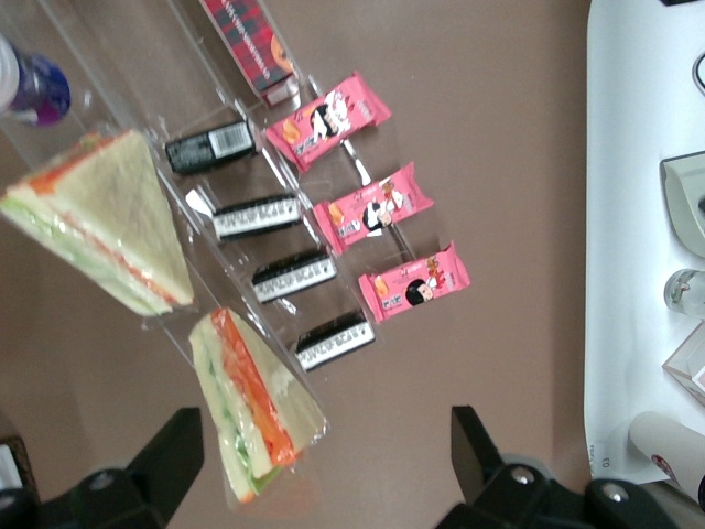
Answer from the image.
Do you know how far the fingertips are from the sandwich near (268, 418)? Tell me briefly.
Right now, the sandwich near (268, 418) is 166 millimeters from the gripper tips.
